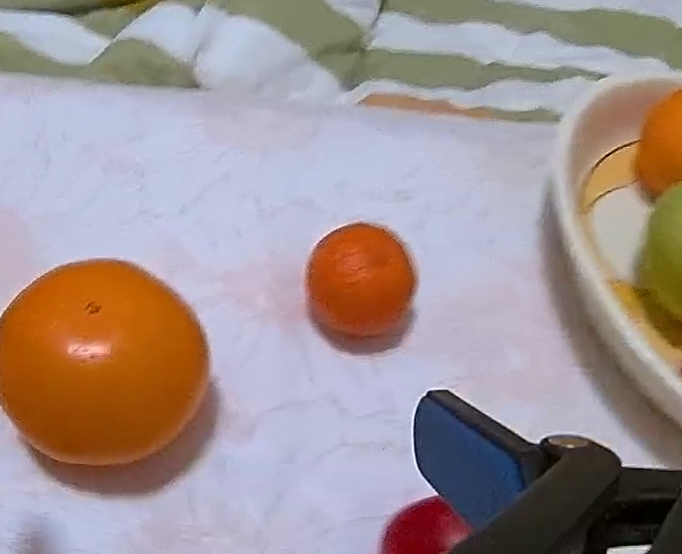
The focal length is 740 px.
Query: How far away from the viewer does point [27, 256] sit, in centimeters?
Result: 24.8 centimeters
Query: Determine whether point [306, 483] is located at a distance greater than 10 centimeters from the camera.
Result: Yes
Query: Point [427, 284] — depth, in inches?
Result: 10.7 inches
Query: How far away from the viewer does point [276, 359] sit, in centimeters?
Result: 24.1 centimeters
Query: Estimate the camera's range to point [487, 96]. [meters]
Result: 0.619 meters
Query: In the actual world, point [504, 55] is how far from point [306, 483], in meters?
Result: 0.591 meters
